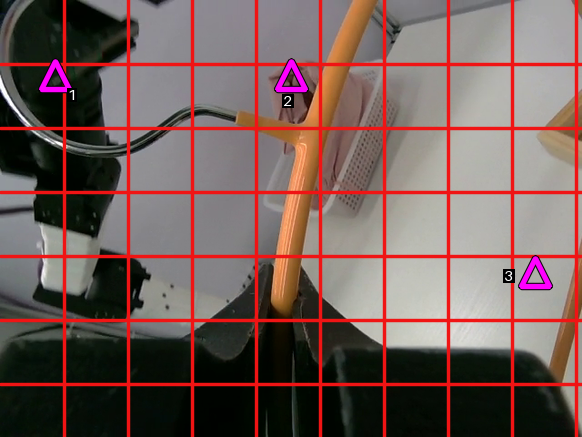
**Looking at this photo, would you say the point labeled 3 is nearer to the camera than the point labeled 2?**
yes

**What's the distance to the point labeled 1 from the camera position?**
20.6 cm

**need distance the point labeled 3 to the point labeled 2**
49.5 cm

